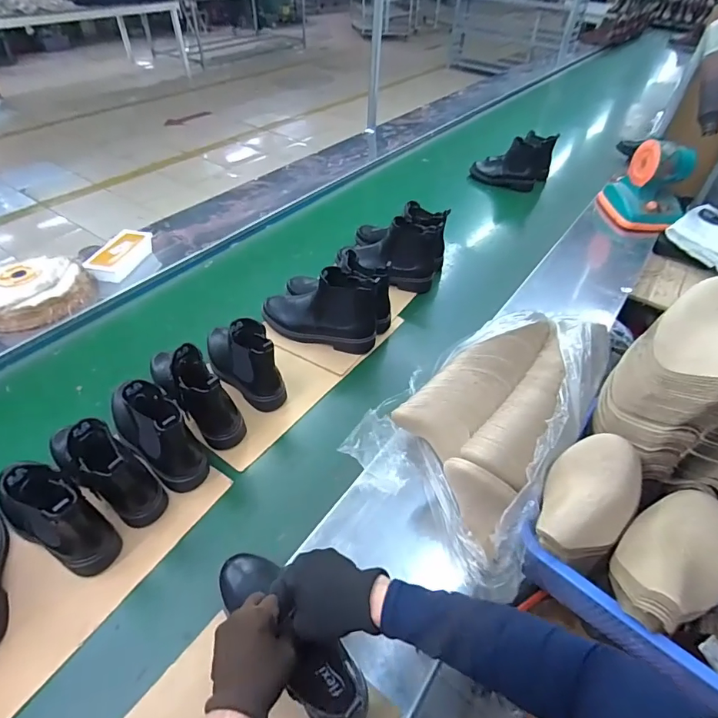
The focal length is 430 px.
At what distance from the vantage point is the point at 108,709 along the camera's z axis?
0.509 meters

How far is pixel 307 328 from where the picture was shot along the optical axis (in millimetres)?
950

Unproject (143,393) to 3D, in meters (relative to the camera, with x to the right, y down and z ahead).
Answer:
(-0.340, 0.055, 0.685)

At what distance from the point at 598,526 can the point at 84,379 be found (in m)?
0.934

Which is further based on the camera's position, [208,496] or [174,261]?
[174,261]

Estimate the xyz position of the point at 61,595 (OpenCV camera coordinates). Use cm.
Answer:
(-41.0, 32.6, 60.0)

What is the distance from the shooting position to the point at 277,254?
1.238 meters

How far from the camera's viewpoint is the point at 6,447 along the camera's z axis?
0.758 metres

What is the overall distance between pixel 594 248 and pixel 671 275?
10.46 inches

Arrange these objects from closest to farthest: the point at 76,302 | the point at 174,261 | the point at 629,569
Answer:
the point at 629,569 < the point at 76,302 < the point at 174,261

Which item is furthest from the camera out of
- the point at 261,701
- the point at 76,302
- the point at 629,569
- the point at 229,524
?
the point at 76,302

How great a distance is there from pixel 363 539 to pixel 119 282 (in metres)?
0.837

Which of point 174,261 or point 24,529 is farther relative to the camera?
point 174,261

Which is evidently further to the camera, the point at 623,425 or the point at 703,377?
the point at 623,425

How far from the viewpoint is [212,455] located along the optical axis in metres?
0.756

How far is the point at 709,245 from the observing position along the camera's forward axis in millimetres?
1278

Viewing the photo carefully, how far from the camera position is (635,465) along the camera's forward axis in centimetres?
55.1

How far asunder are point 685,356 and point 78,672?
2.665 feet

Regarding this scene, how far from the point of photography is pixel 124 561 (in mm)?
640

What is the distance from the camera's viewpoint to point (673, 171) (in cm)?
126.5

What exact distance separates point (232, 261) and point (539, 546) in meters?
0.994

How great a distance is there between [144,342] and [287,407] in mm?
378

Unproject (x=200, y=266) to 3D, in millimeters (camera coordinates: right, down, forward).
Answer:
(-422, -246, 1157)
